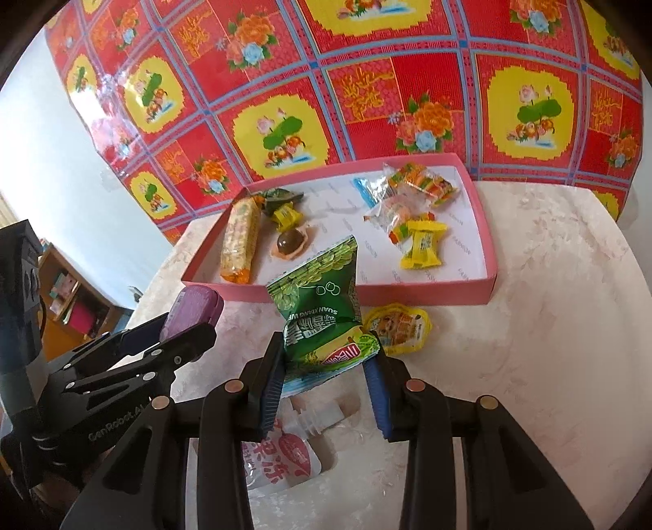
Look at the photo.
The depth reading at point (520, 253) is 0.161 m.
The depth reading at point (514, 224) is 0.180 m.
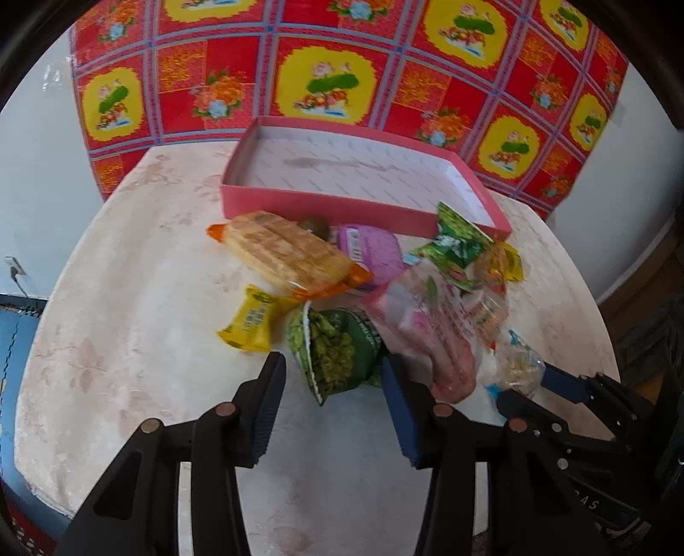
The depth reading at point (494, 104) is 0.238 m.
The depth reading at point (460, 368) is 0.112 m.
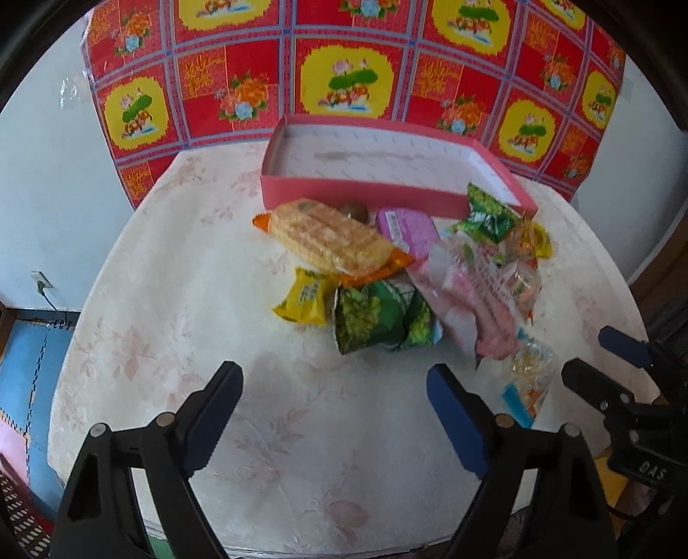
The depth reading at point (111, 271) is 0.157 m.
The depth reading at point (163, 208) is 0.204 m.
